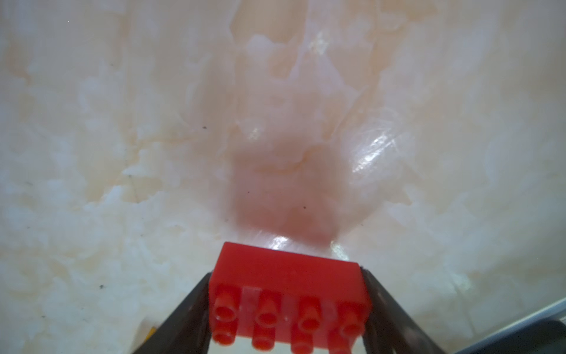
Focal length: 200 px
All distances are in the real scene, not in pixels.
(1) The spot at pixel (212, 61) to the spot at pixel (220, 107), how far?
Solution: about 18mm
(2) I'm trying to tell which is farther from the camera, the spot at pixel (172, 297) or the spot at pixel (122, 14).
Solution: the spot at pixel (172, 297)
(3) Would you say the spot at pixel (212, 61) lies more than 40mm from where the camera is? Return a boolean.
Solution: true
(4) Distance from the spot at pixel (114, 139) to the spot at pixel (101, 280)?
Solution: about 104mm
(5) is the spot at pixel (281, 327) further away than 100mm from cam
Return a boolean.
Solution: false
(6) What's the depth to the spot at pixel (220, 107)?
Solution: about 94mm
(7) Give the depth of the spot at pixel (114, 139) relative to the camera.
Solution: about 102mm
